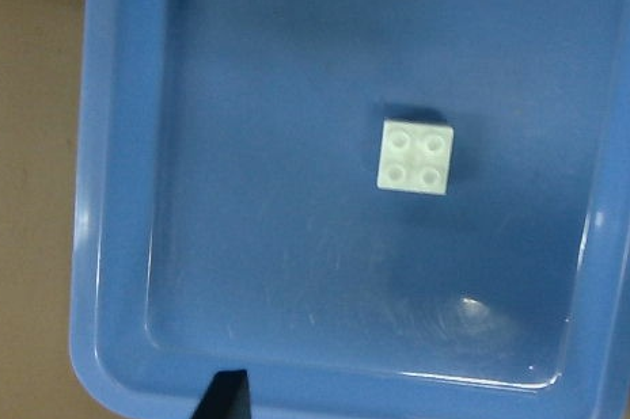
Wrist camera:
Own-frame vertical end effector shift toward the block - up
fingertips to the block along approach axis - 5.4 in
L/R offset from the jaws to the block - left: 0.2 in
